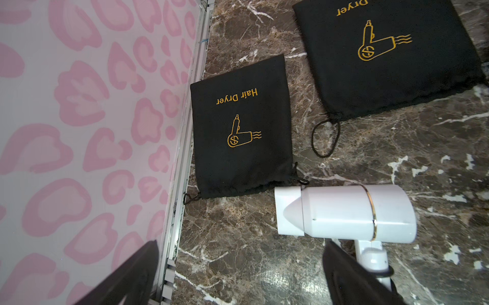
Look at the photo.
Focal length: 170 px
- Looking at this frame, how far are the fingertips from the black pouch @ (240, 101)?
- 0.300 meters
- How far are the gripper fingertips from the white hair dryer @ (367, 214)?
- 0.188 meters
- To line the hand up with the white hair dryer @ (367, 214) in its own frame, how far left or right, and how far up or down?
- right by 0.153 meters, then down by 0.066 meters
